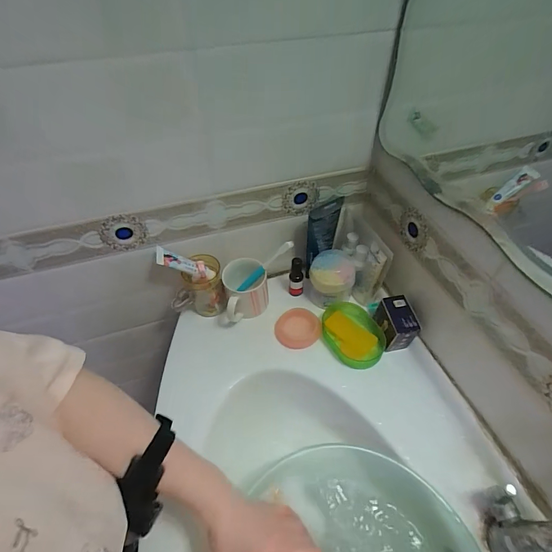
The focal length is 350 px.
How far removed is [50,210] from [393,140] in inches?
20.93

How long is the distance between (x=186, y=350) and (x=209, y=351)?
41mm

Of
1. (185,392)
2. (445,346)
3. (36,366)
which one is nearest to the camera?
(36,366)

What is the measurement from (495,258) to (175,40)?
45.7 centimetres

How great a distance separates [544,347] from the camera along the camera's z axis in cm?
38.0

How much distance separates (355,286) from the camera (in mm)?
664

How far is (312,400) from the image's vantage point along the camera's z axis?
58.3cm

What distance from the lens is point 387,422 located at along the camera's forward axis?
1.741 feet

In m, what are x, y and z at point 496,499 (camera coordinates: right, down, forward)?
(0.265, 0.269, 0.416)

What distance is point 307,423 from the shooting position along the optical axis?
0.584 meters

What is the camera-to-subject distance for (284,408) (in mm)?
594

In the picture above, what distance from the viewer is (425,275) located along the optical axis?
1.789 ft

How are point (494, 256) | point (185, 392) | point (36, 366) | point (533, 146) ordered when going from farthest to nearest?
point (533, 146) > point (185, 392) > point (494, 256) > point (36, 366)

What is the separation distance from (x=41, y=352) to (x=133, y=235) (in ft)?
0.883

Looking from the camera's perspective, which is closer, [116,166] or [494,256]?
[494,256]

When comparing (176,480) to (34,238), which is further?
(34,238)

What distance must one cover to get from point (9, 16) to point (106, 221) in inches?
10.19

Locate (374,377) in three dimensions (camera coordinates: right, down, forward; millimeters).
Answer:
(164, 168, 577)

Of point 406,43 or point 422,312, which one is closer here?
point 406,43

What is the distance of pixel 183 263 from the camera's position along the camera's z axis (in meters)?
0.578

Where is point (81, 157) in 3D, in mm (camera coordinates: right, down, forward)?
(-254, -155, 455)

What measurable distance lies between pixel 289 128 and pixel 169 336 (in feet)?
1.661

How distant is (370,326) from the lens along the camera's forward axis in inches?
24.48
